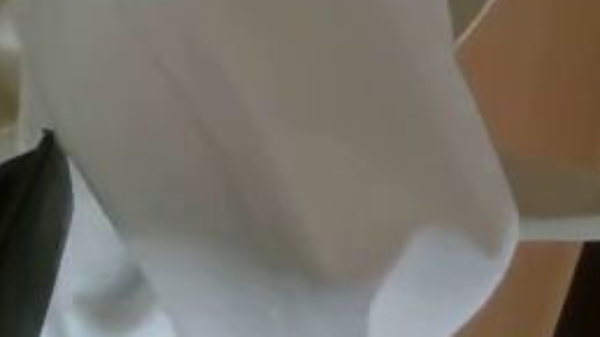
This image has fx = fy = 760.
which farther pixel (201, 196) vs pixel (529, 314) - pixel (529, 314)
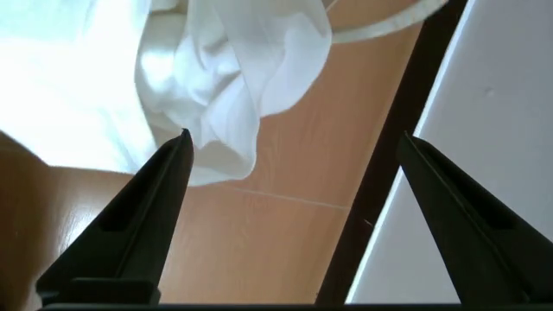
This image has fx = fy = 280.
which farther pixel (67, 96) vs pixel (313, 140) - pixel (313, 140)
